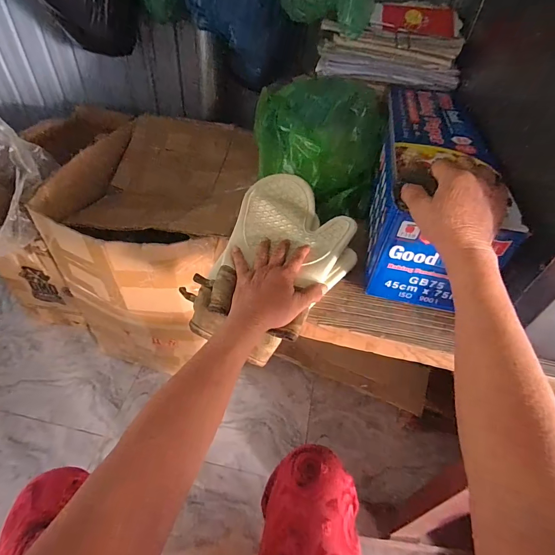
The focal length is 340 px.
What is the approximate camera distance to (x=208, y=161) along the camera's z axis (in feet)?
3.03

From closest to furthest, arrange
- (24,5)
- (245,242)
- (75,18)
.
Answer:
(245,242), (75,18), (24,5)

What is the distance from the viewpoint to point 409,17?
788 millimetres

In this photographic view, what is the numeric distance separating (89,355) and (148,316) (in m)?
0.41

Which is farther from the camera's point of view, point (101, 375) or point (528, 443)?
point (101, 375)

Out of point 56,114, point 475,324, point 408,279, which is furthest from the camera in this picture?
point 56,114

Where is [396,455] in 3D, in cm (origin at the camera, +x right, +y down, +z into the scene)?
(30.8, 46.1, 88.5)

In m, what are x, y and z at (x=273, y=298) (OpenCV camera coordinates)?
(-0.005, 0.025, 0.416)

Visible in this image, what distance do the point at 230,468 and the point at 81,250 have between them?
622mm

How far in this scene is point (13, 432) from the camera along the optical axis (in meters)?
0.88

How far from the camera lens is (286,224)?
54.6 centimetres

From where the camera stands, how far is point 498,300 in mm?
296

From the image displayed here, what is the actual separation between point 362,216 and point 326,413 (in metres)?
0.63

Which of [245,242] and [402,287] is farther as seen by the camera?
[245,242]

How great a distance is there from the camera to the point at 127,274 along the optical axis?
0.65 metres

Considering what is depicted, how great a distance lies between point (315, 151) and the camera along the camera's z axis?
548 mm

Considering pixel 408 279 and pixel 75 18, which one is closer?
pixel 408 279

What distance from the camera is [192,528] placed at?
751 mm

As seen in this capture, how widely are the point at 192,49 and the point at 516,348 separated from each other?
1121mm

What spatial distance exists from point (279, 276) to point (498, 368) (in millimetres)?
250

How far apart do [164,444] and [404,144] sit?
515mm

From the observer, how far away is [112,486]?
238 millimetres

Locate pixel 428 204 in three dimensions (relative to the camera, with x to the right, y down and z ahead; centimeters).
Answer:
(15.6, -7.5, 35.3)
